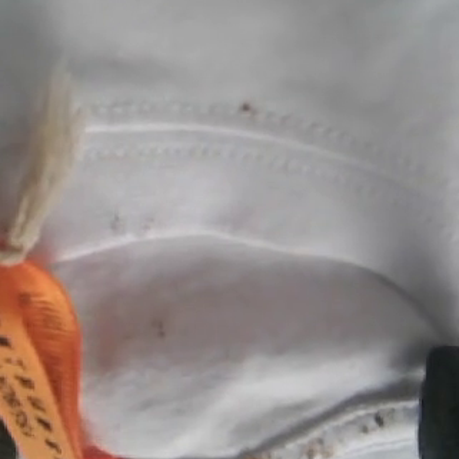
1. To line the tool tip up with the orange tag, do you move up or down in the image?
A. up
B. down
A. up
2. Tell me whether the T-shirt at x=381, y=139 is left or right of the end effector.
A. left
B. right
B. right
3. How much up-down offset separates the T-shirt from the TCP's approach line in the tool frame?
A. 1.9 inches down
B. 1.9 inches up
B. 1.9 inches up
